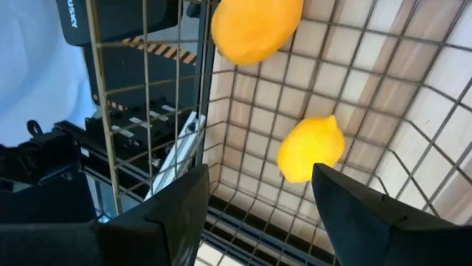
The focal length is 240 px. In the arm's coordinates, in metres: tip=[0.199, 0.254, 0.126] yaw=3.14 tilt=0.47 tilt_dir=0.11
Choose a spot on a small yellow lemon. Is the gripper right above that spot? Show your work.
Small yellow lemon: pixel (312, 146)
Where the gripper would land: (316, 104)
Error right in the picture: about 0.007 m
Error up in the picture: about -0.022 m
Picture right, in the arm's axes = (cos(yaw), sin(yaw)) = (cos(3.14), sin(3.14)) = (-1.000, 0.002)
Picture up, in the arm's axes = (-sin(yaw), cos(yaw)) = (-0.002, -1.000)
Move = error right * picture right + error up * picture up = 0.007 * (-1.000, 0.002) + (-0.022) * (-0.002, -1.000) = (-0.007, 0.022) m
Target = tip + move = (0.199, 0.254) + (-0.007, 0.022) = (0.192, 0.276) m
Distance to move = sqrt((-0.007)^2 + 0.022^2) = 0.023 m
Lined up (within 0.02 m)? 0.023 >= 0.02, so no
